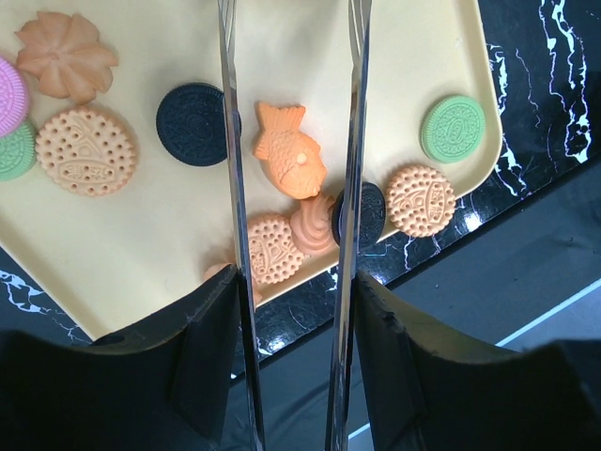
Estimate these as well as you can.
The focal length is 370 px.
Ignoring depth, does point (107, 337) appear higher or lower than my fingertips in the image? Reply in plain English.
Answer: In the image, point (107, 337) appears lower than the fingertips.
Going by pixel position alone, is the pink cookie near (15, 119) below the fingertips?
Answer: No.
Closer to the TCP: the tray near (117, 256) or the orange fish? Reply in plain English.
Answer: Looks like the orange fish.
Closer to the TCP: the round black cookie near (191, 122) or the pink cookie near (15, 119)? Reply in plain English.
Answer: Looks like the round black cookie.
